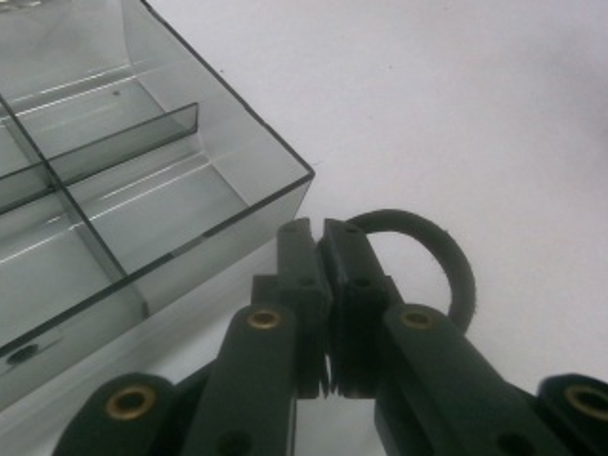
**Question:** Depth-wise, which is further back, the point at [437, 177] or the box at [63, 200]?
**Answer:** The point at [437, 177], it's more distant.

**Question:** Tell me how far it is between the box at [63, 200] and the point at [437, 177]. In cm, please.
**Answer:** 17.0 cm

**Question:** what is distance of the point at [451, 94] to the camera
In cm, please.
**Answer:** It's 25.6 cm away.

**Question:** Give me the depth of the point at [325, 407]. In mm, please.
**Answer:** I'd say 138 mm.

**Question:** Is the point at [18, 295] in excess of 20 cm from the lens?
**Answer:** no

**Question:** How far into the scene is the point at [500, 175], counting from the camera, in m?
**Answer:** It's about 0.227 m away.

